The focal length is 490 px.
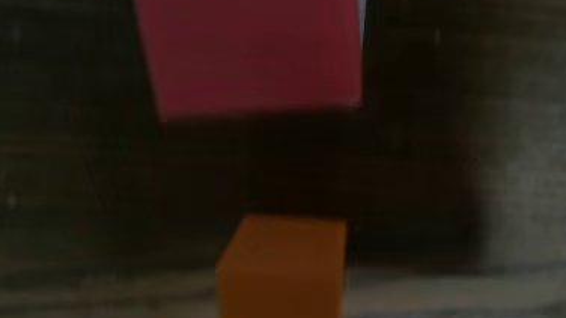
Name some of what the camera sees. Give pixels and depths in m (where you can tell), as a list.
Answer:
- larger red cube [243, 20]
- orange cube [282, 291]: 0.099 m

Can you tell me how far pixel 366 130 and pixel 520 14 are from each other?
0.04 meters

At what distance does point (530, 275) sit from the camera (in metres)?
0.12

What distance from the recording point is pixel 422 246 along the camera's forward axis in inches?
4.72

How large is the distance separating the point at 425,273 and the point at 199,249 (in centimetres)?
5.9

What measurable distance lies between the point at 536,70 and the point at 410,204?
4.2 cm

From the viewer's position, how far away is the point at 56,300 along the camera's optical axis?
14.1 cm

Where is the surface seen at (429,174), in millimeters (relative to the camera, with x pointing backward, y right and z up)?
(-114, 36, -4)

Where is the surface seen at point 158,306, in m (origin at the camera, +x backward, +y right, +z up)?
(-0.137, -0.034, -0.041)

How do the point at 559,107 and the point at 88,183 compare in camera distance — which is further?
the point at 88,183

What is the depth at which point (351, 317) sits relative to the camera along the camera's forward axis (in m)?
0.13

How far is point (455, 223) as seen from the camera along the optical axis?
117mm

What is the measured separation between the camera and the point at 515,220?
0.11 metres

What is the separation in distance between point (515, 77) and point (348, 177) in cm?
4.5

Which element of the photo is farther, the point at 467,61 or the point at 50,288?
the point at 50,288

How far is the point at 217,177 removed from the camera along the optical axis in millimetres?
123

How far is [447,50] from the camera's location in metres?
0.11
